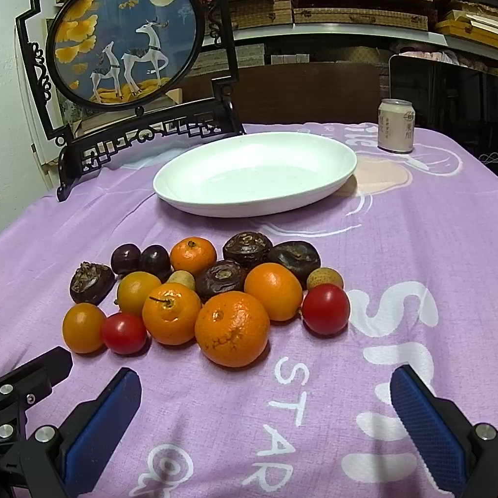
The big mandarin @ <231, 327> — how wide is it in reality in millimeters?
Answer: Roughly 42 millimetres.
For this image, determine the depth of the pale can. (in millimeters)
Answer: It's 401 millimetres away.
